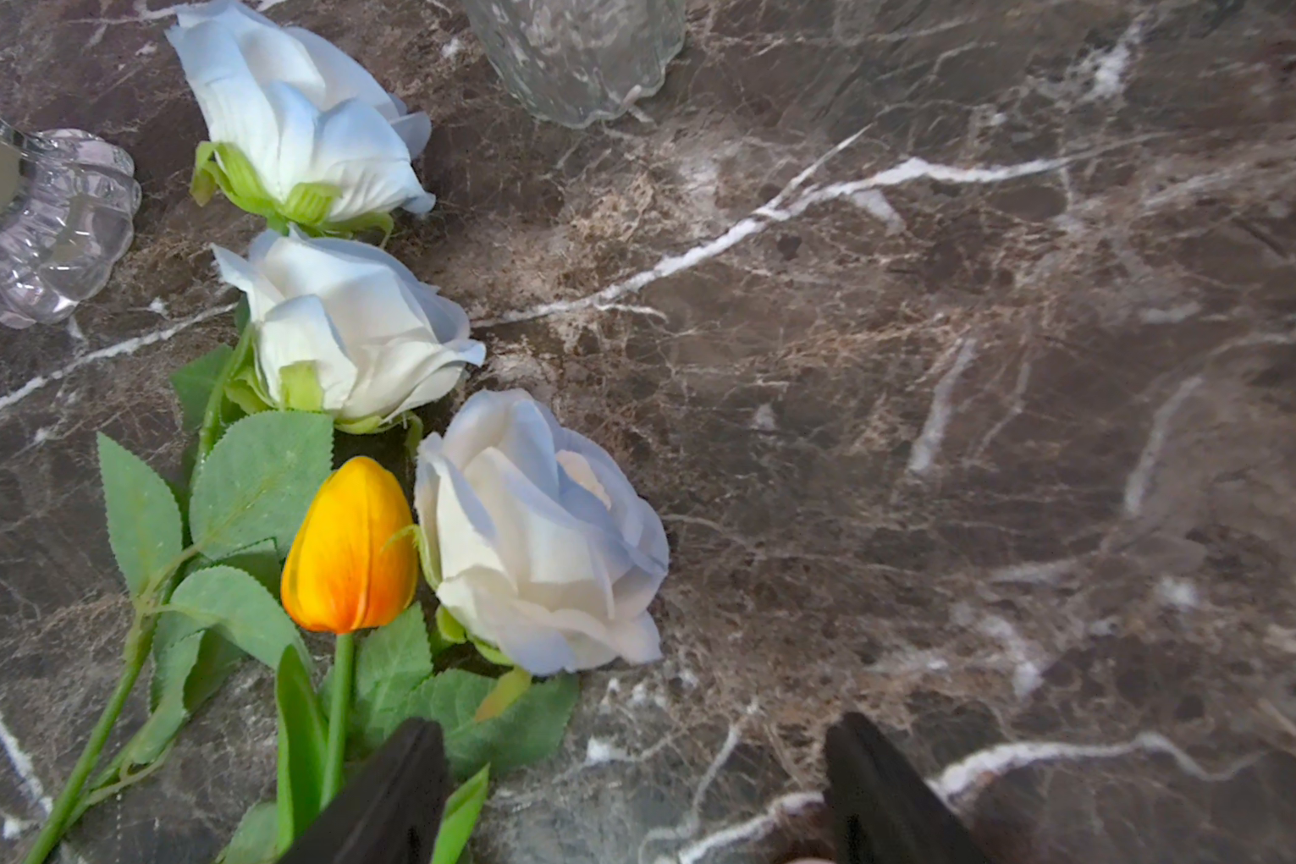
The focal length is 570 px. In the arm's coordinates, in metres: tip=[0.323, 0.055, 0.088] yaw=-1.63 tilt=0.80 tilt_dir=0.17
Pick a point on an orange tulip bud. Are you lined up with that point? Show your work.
Orange tulip bud: at (351, 570)
Going straight down, the gripper lands at: (686, 695)
Error right in the image ≈ -0.082 m
Error up in the image ≈ 0.031 m
Image right, in the arm's axes = (cos(yaw), sin(yaw)) = (cos(-1.63), sin(-1.63)) = (-0.059, -0.998)
Image up, in the arm's axes = (-sin(yaw), cos(yaw)) = (0.998, -0.059)
Move = error right * image right + error up * image up = -0.082 * (-0.059, -0.998) + 0.031 * (0.998, -0.059) = (0.036, 0.080) m
Goal = tip + move = (0.323, 0.055) + (0.036, 0.080) = (0.359, 0.135) m
Length of the move = sqrt(0.036^2 + 0.080^2) = 0.088 m
Lined up (within 0.02 m)? 0.088 >= 0.02, so no
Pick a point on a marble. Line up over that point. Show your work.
Marble: at (978, 299)
Going straight down, the gripper lands at: (686, 695)
Error right in the image ≈ 0.094 m
Error up in the image ≈ 0.108 m
Image right, in the arm's axes = (cos(yaw), sin(yaw)) = (cos(-1.63), sin(-1.63)) = (-0.059, -0.998)
Image up, in the arm's axes = (-sin(yaw), cos(yaw)) = (0.998, -0.059)
Move = error right * image right + error up * image up = 0.094 * (-0.059, -0.998) + 0.108 * (0.998, -0.059) = (0.102, -0.100) m
Goal = tip + move = (0.323, 0.055) + (0.102, -0.100) = (0.425, -0.045) m
Length of the move = sqrt(0.102^2 + (-0.100)^2) = 0.143 m
Already lined up (within 0.02 m)? 0.143 >= 0.02, so no
